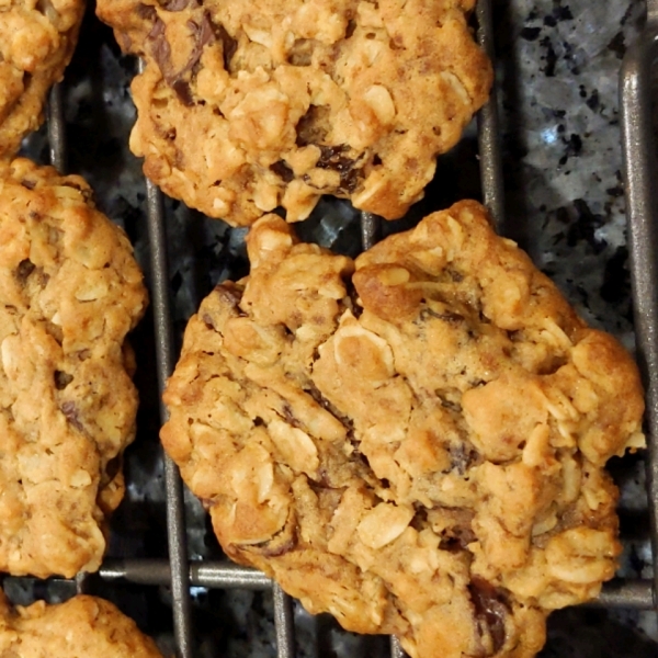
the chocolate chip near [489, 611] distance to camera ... 0.196 m
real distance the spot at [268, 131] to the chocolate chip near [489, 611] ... 0.080 m
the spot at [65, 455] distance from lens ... 0.218 m
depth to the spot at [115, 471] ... 0.227 m
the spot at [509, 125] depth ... 0.222 m
